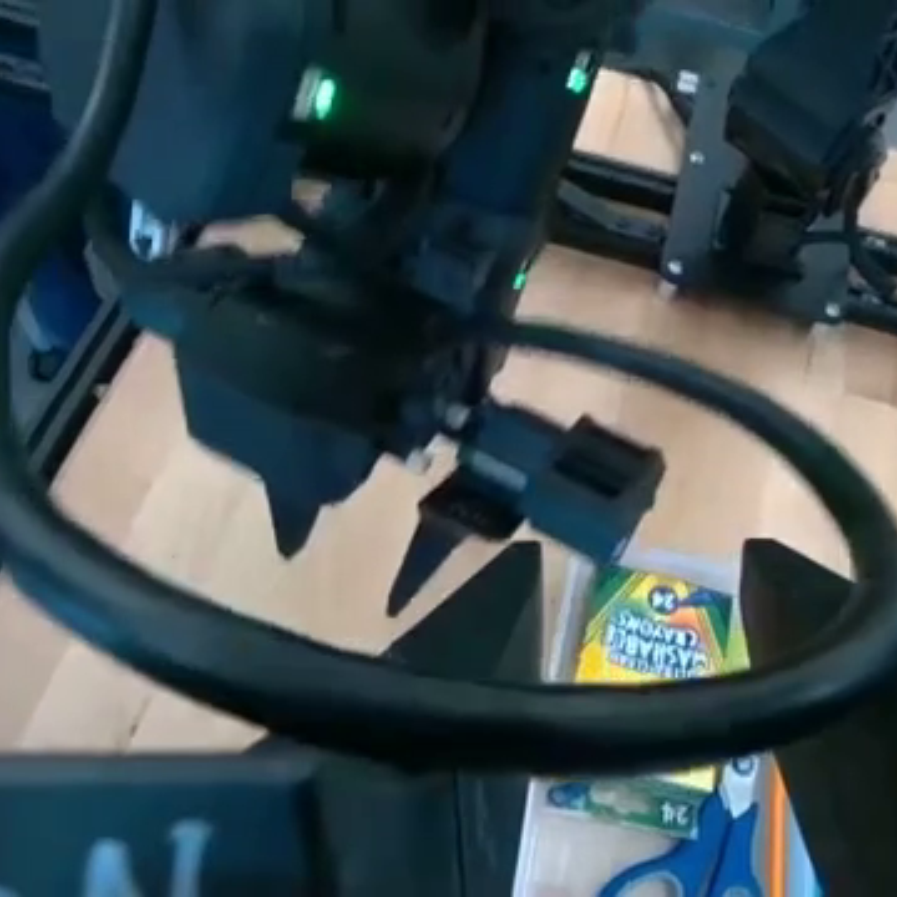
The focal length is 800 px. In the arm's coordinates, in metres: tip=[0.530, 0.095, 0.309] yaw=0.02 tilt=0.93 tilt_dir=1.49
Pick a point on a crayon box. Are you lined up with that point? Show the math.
Crayon box: pixel (659, 626)
Spot straight below the gripper: (502, 841)
Error right in the image ≈ 0.071 m
Error up in the image ≈ 0.094 m
Image right, in the arm's axes = (cos(yaw), sin(yaw)) = (cos(0.02), sin(0.02)) = (1.000, 0.020)
Image up, in the arm's axes = (-sin(yaw), cos(yaw)) = (-0.020, 1.000)
Move = error right × image right + error up × image up = 0.071 × (1.000, 0.020) + 0.094 × (-0.020, 1.000) = (0.069, 0.095) m
Target = tip + move = (0.530, 0.095) + (0.069, 0.095) = (0.599, 0.190) m
Distance to move = √(0.069² + 0.095²) = 0.117 m
Lined up (within 0.02 m)? 0.117 ≥ 0.02, so no
